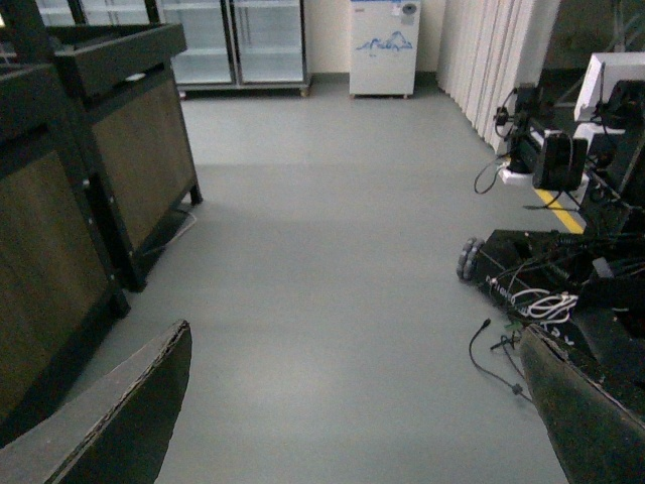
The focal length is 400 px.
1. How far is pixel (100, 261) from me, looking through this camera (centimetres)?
116.2 cm.
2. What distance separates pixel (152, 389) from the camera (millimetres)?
79 mm.
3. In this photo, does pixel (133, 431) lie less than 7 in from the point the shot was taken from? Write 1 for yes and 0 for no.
1
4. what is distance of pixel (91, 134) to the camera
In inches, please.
43.1 in.
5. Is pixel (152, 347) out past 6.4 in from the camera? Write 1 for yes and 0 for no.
0
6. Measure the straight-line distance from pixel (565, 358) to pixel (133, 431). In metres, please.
0.087 m.
